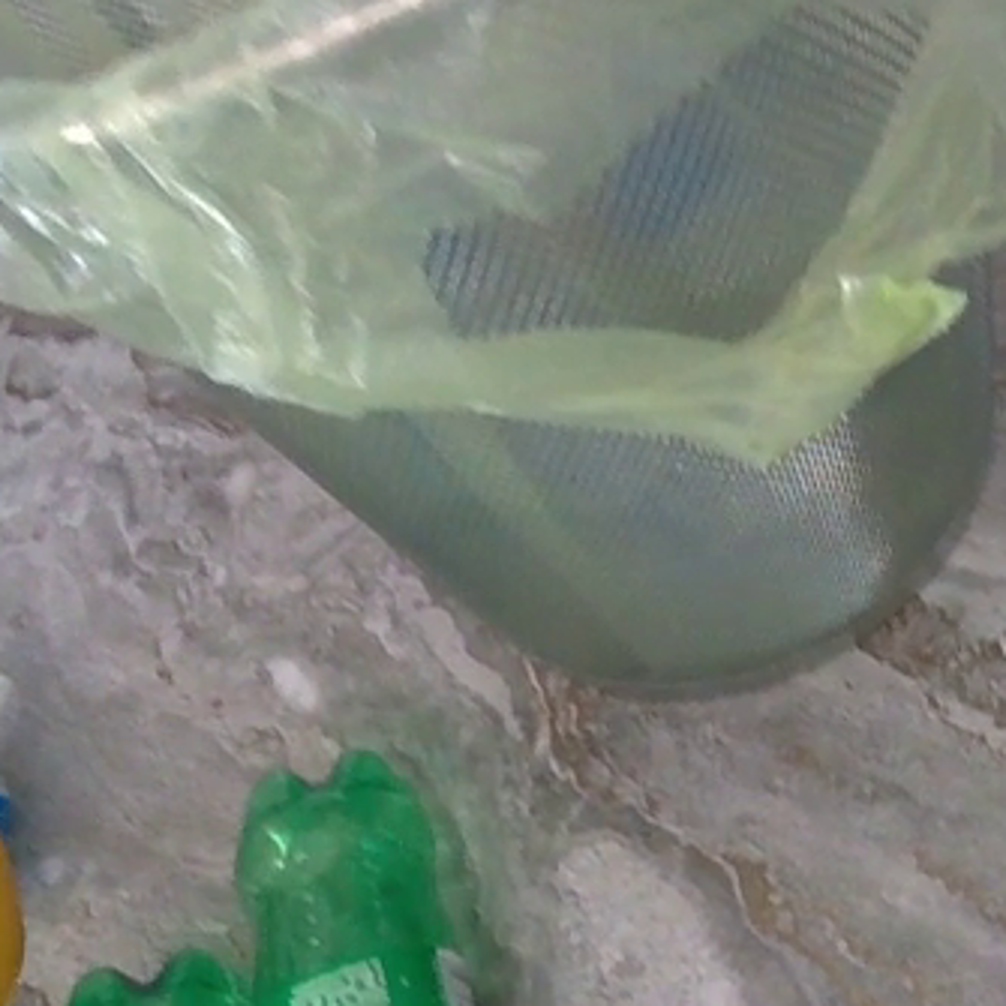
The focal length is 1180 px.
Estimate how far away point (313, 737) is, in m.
0.433
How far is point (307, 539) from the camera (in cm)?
48.9
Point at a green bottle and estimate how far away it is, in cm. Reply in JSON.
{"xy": [361, 995], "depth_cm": 31.1}
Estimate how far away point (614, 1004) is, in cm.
34.4
